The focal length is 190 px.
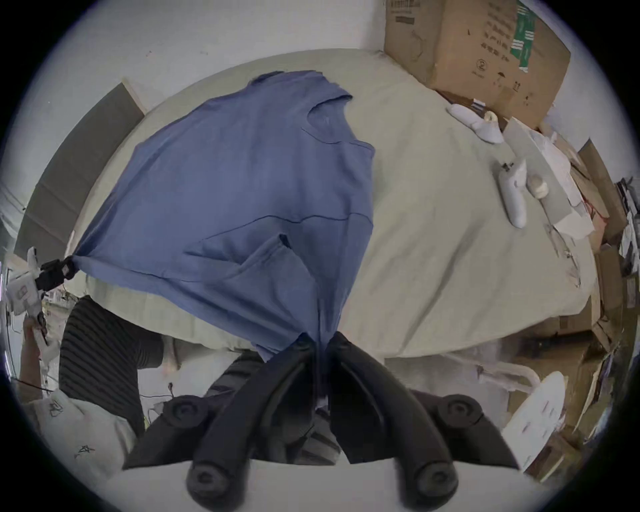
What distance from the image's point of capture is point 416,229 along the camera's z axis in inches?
7.16

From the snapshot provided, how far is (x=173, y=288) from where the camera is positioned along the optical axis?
0.582 ft

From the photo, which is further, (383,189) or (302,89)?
(302,89)

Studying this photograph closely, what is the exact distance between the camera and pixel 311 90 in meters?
0.292

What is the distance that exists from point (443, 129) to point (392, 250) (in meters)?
0.284

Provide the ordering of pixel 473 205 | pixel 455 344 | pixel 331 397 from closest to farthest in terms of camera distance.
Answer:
pixel 331 397, pixel 455 344, pixel 473 205

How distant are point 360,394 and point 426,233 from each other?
0.569ft

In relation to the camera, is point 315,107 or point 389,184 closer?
point 389,184

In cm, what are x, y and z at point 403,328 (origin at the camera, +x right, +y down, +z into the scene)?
(7.6, 6.6, 15.4)

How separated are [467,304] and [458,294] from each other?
1.6 centimetres

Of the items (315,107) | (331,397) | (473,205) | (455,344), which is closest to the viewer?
(331,397)

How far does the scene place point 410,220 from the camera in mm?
186

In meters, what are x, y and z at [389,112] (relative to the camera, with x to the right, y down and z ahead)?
(0.128, -0.264, 0.266)

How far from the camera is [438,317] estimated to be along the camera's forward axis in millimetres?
152

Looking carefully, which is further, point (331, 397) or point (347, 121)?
point (347, 121)

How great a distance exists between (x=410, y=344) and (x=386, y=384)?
0.377 ft

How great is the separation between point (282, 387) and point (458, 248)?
208 millimetres

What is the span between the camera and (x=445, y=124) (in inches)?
9.96

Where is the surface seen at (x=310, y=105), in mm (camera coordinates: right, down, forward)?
(-18, -272, 270)

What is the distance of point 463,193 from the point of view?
0.196m

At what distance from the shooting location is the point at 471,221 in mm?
181

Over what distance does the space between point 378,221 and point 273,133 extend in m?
0.209

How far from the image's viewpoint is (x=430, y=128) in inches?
9.71
